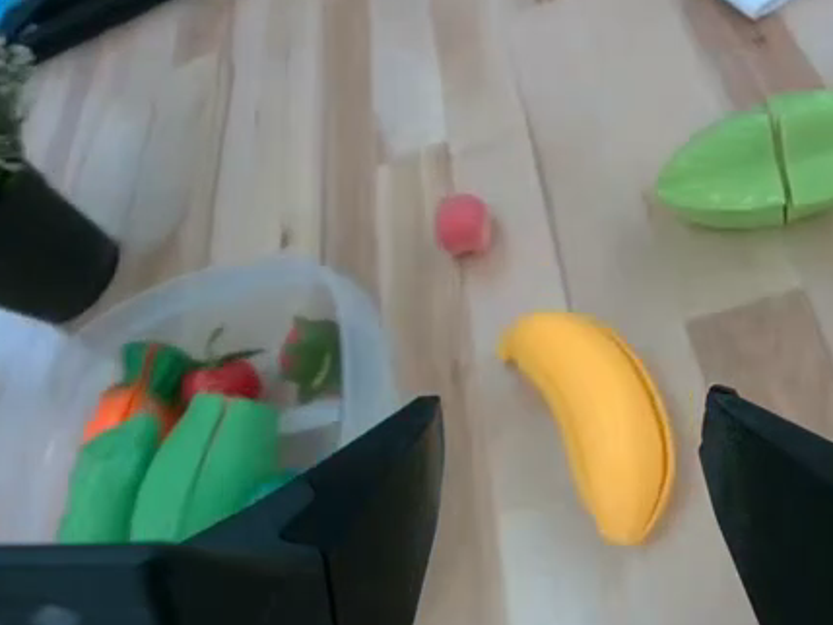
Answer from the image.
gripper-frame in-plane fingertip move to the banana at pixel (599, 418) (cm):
right: 2, then down: 5
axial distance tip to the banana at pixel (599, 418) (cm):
9
